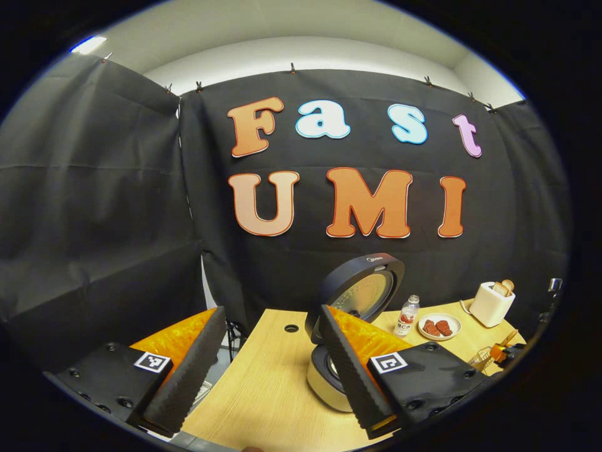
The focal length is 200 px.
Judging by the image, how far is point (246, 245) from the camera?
0.93 meters

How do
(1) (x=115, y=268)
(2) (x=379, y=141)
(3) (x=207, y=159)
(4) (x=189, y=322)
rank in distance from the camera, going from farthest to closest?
(3) (x=207, y=159) > (2) (x=379, y=141) > (1) (x=115, y=268) > (4) (x=189, y=322)

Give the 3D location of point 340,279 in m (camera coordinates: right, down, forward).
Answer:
(0.068, 0.099, 0.316)

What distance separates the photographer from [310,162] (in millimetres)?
778

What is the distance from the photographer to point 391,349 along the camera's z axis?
0.263ft

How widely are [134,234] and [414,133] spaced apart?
1.23 metres

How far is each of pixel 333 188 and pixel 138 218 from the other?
2.532 feet

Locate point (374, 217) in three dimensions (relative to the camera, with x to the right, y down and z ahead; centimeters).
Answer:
(29.6, -3.9, 77.0)

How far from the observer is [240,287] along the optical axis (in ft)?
3.38

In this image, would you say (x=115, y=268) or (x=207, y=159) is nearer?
(x=115, y=268)

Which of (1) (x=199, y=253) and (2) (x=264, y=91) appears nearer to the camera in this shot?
(2) (x=264, y=91)

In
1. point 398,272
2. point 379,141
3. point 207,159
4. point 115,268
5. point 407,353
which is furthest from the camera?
point 207,159

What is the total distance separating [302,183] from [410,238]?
0.53 meters

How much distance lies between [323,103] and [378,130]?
0.893 feet

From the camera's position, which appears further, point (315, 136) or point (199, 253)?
point (199, 253)

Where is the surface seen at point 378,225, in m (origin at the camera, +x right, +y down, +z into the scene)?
(0.318, -0.005, 0.776)

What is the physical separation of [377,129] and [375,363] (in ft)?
2.94

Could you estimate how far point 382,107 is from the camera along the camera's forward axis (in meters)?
0.70

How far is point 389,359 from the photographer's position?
0.07 m

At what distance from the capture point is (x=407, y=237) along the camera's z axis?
2.514ft

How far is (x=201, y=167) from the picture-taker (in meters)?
0.87

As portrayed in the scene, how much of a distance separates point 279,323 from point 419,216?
765 mm

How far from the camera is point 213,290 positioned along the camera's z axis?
973mm
